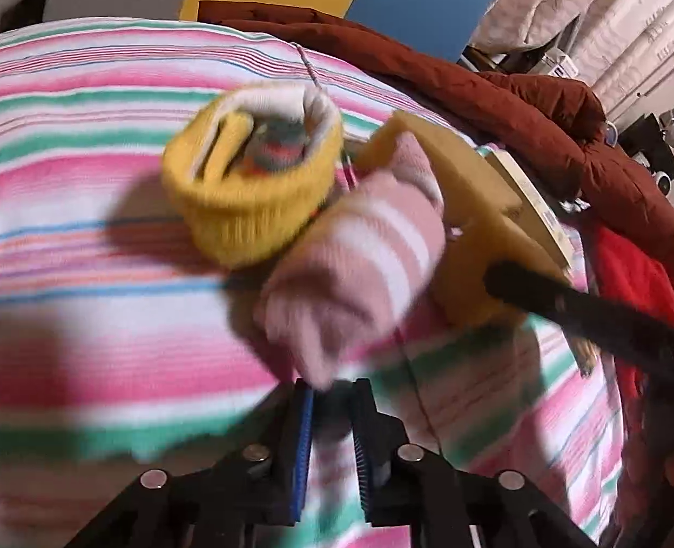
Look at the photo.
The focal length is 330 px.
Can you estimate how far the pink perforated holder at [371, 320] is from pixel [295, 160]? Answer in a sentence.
I can't tell, because I don't see any pink perforated holder.
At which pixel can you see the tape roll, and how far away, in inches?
This photo doesn't show any tape roll.
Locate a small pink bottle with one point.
This image doesn't seem to have a small pink bottle in it.
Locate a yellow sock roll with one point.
[253, 193]
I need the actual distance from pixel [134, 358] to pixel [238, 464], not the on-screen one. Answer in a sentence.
Between pixel [134, 358] and pixel [238, 464], the distance is 2.2 inches.
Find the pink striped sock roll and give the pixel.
[356, 274]
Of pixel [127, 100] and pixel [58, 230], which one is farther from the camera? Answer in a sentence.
Of pixel [58, 230] and pixel [127, 100], the camera is farther from pixel [127, 100].
